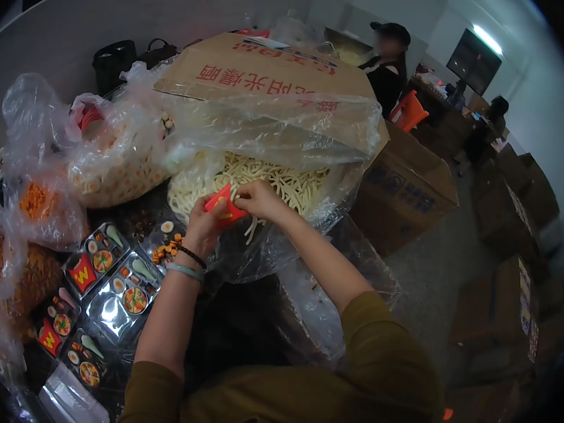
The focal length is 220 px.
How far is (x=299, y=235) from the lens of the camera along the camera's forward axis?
1.212ft

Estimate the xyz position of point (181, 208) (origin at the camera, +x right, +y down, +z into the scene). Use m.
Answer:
(-0.245, -0.009, 0.490)

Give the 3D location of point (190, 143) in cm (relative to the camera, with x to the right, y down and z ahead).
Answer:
(-17.4, -13.1, 37.5)

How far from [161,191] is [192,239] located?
25.0 cm

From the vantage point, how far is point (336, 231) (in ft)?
2.96

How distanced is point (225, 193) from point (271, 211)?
109 mm

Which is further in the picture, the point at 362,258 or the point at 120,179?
the point at 362,258

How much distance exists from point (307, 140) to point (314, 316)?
0.48 m

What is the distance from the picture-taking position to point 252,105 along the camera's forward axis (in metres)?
0.35

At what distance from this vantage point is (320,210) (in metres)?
0.50

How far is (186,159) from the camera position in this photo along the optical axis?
1.591 feet

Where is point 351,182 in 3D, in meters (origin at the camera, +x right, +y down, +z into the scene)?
(0.151, -0.064, 0.449)

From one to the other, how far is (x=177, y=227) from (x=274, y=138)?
303 mm

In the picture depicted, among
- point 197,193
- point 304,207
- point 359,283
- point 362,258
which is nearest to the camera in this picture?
point 359,283

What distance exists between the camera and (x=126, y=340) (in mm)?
302

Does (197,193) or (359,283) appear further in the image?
(197,193)

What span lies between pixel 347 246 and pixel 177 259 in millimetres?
707

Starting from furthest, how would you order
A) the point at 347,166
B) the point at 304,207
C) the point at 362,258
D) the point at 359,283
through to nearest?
the point at 362,258, the point at 304,207, the point at 347,166, the point at 359,283

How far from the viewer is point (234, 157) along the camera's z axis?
22.87 inches

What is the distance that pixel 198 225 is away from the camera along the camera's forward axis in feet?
1.18

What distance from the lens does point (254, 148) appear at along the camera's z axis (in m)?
0.38

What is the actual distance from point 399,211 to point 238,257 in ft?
2.71

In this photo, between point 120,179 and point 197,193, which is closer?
point 120,179
